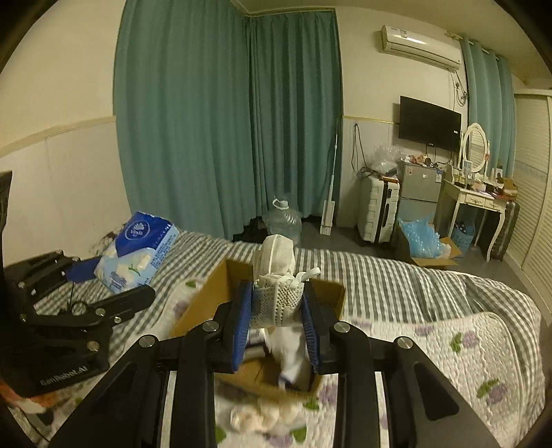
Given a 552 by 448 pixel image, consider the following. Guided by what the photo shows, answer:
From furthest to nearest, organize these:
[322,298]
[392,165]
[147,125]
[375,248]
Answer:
[375,248], [392,165], [147,125], [322,298]

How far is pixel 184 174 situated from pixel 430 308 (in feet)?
4.30

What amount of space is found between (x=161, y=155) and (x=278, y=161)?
1370 millimetres

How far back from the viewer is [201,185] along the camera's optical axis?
1.36 meters

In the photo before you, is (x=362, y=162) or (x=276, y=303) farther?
(x=362, y=162)

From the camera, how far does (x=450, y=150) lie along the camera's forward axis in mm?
1458

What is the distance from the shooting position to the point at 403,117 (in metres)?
1.50

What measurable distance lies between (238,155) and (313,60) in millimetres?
1264

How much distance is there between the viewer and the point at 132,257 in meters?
0.13

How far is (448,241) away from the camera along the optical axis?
1.39m

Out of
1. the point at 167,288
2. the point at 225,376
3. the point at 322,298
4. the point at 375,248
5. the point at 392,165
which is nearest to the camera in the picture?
the point at 225,376

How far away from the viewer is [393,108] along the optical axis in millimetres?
1536

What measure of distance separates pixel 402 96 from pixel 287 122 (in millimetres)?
1187

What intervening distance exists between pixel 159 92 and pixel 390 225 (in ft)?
6.32

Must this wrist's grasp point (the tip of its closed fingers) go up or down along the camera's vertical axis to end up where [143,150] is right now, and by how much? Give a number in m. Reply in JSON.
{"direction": "up", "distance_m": 0.427}

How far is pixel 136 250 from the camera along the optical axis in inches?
5.23

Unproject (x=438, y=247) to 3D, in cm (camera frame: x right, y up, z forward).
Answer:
(118.7, -11.7, 121.4)

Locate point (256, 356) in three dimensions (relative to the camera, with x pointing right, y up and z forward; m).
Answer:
(-0.030, -0.195, 0.289)

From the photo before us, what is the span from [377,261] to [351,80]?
6.223 feet

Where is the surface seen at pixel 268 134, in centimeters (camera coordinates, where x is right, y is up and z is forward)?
(-7.6, 99.5, 201.3)

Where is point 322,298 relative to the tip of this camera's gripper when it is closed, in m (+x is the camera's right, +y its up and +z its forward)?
(0.078, -0.077, 0.215)

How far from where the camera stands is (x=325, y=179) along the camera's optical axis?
2.10 metres

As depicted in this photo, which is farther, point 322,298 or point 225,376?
point 322,298

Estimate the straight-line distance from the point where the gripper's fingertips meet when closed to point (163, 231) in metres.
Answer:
0.09

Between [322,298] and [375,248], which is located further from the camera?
[375,248]

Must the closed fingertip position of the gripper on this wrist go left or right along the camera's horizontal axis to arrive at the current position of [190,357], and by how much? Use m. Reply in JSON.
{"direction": "left", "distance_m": 0.030}

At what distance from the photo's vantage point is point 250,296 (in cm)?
10.4
